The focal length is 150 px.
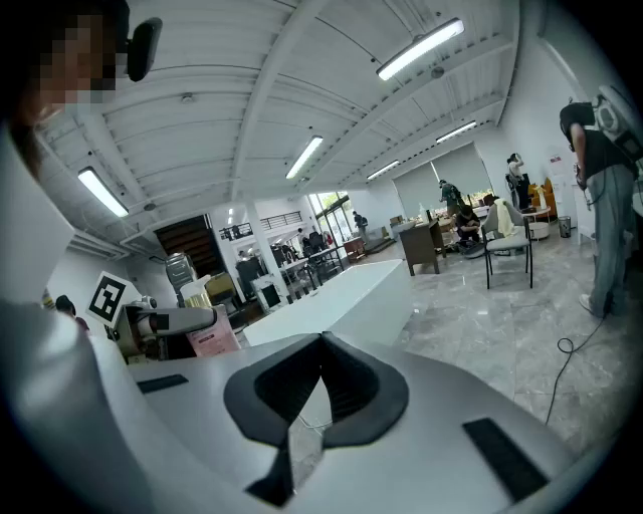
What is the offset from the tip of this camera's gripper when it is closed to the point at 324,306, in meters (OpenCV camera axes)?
(0.025, 0.430, 1.391)

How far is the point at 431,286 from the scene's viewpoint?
167.8 centimetres

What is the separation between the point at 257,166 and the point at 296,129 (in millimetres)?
1067

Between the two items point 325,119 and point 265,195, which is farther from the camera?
point 265,195

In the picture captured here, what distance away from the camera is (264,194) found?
3.54 metres

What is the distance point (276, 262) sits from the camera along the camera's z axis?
368.6 centimetres

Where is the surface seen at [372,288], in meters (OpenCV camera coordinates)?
(0.353, 0.210, 1.033)

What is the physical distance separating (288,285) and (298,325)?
2535 mm

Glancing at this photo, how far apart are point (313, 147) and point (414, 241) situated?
2.15m

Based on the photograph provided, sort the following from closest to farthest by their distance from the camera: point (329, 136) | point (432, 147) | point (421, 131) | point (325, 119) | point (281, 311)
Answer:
1. point (281, 311)
2. point (325, 119)
3. point (329, 136)
4. point (421, 131)
5. point (432, 147)

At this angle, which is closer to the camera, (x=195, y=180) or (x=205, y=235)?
(x=195, y=180)

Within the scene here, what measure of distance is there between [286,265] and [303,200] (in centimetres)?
273.9

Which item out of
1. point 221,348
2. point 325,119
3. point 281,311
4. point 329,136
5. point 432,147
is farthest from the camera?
point 432,147

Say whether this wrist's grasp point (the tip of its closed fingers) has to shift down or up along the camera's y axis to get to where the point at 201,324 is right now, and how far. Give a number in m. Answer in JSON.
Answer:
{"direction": "down", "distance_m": 0.026}

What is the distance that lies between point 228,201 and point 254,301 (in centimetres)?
233.8

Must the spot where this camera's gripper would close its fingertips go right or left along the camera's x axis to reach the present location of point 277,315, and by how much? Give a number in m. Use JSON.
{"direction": "left", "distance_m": 0.373}

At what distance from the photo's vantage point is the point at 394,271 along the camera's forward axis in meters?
1.24

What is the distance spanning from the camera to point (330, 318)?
1477 mm

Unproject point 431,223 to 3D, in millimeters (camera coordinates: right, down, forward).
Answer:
(1582, -516, 1900)

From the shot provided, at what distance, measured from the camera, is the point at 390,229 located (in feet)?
16.73

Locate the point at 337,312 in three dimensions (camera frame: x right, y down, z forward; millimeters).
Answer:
(157, 570, 1555)

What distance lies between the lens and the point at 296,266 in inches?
151.58

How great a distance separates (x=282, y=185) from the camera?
3.78 metres

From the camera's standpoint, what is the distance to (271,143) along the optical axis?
6.904 ft

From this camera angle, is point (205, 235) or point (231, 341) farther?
point (205, 235)

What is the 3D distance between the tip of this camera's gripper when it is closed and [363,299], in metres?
0.90

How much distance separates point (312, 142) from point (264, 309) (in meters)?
3.13
